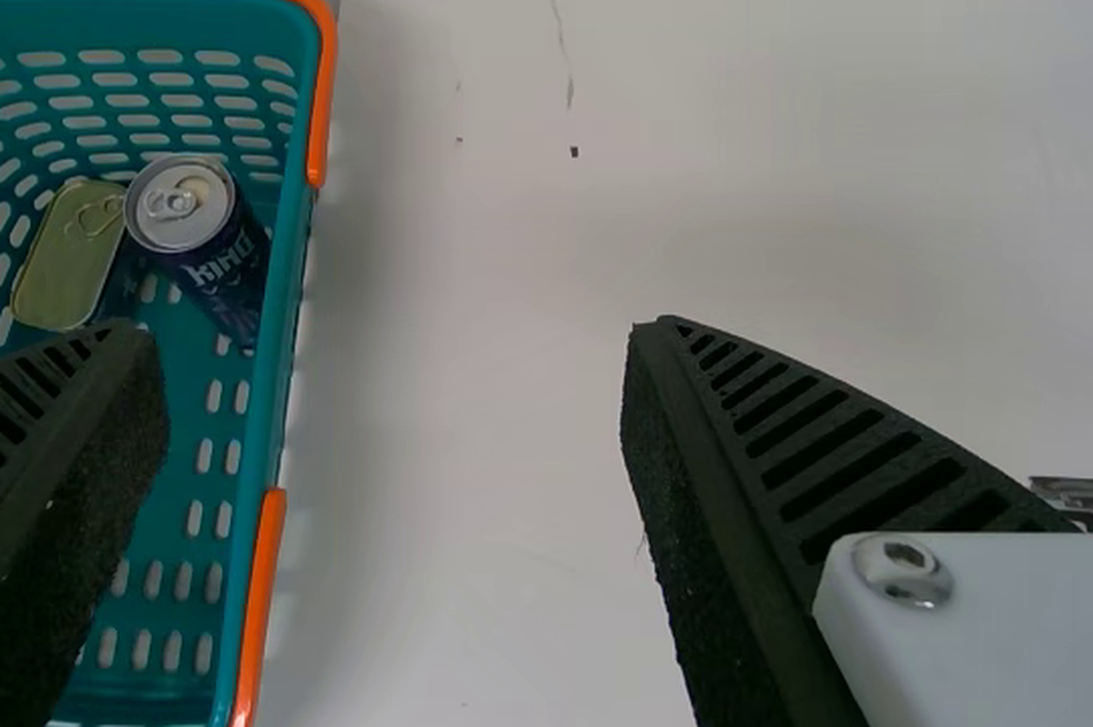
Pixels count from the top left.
How far apart, point to point, are the basket at (283, 269) and the flat tin at (67, 257), in centimetres? -> approximately 24.9 cm
Out of the flat tin and the basket, which is closer in? -> the basket
Can you estimate how long the flat tin is, in centimetres? -> approximately 10.1 cm
From the camera, how far is the dark blue can, in centimetres? -> approximately 37.9 cm
